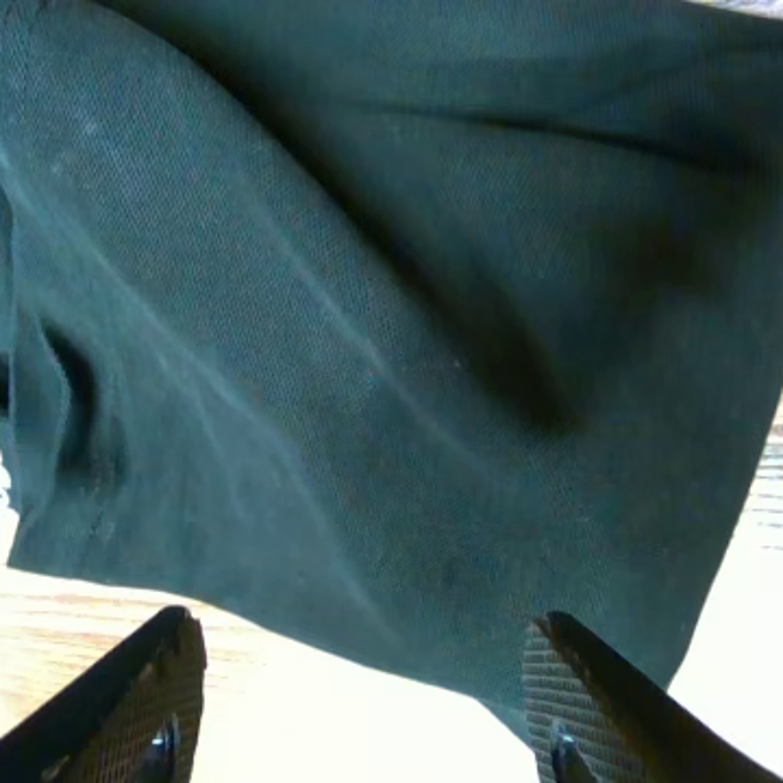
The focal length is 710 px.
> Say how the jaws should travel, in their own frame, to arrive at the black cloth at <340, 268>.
Left by 0.2 in, up by 1.3 in and forward by 2.7 in
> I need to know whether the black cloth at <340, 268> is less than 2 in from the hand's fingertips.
No
